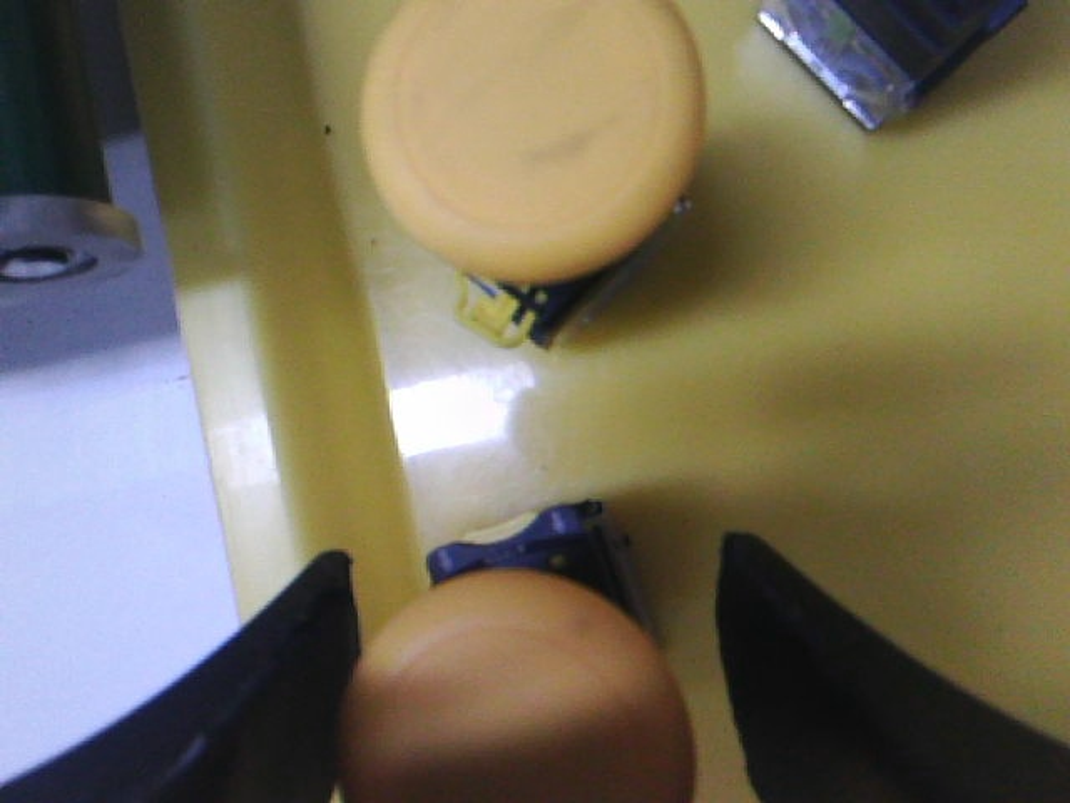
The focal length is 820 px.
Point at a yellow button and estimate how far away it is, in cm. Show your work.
Location: (532, 126)
Edges: (365, 141), (701, 141)
Size in the image = 701 - 365 = 336 px
Actual size ≈ 3.7 cm
Distance from the camera = focal length · actual size / size in the image = 820 · 3.7 / 336 = 9.0 cm
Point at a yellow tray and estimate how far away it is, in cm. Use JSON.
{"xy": [830, 375], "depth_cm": 15.9}
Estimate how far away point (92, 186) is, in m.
0.111
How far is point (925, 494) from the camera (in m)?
0.156
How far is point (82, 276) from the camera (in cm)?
12.1
